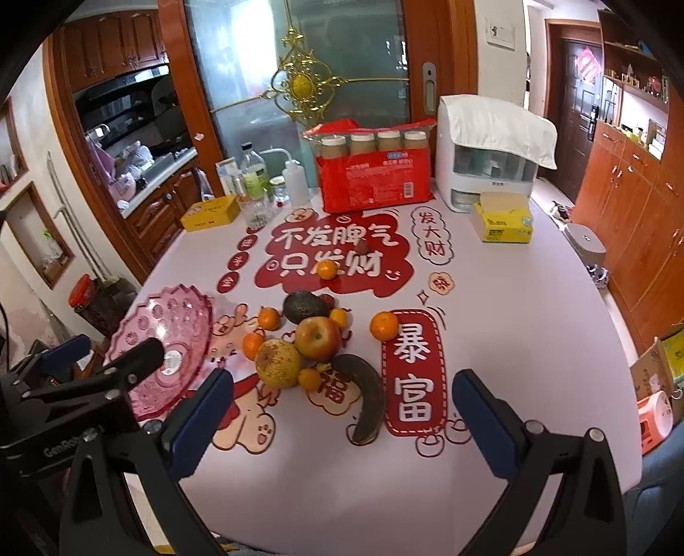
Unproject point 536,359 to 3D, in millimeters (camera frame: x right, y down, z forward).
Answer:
(324, 108, 340)

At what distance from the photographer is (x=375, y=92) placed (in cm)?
56.9

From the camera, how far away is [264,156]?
2.341 feet

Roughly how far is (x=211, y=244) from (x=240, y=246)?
106 millimetres

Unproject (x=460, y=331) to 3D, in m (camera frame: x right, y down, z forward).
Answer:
(0.195, 0.061, 0.400)

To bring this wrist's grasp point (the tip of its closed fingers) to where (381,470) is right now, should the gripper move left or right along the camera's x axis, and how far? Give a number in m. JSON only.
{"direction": "right", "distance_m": 0.049}

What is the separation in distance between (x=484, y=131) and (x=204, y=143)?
0.812 metres

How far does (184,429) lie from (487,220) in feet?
2.014

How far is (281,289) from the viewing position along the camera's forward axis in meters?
0.507

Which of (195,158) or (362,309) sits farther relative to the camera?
(195,158)

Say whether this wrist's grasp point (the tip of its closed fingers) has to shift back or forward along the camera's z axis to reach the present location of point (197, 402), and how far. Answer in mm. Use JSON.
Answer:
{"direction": "back", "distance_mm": 45}

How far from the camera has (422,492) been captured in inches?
9.87

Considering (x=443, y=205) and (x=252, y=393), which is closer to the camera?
(x=252, y=393)

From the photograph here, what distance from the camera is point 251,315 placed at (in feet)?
1.551

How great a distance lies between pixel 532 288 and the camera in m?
0.433

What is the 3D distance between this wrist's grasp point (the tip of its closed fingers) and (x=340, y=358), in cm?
25.1

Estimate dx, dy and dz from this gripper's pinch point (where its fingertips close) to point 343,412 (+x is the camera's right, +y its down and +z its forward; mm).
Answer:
(0, 129, 210)

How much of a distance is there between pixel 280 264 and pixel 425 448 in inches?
17.72

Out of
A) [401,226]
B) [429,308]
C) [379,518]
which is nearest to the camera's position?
[379,518]

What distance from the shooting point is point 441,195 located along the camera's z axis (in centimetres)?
64.6

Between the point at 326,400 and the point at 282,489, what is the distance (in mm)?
148

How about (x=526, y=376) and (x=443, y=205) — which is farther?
(x=443, y=205)

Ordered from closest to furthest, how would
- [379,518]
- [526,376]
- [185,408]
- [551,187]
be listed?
1. [185,408]
2. [379,518]
3. [526,376]
4. [551,187]

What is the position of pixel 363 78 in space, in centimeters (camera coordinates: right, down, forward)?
(5.7, -59.7, 53.7)

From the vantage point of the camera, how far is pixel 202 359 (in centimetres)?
33.6

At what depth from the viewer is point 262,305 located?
485mm

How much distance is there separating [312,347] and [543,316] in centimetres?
42.3
